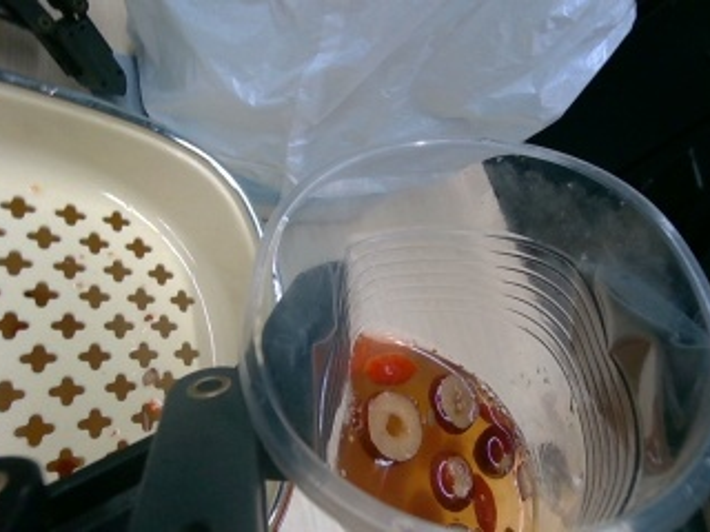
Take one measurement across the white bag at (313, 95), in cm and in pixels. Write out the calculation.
Real span ≈ 23.7 cm
Opposite edges: (143, 95), (577, 95)
Span in pixels = 577 - 143 = 434 px
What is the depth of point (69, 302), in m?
0.137
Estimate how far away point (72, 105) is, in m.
0.139
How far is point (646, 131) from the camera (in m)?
1.440
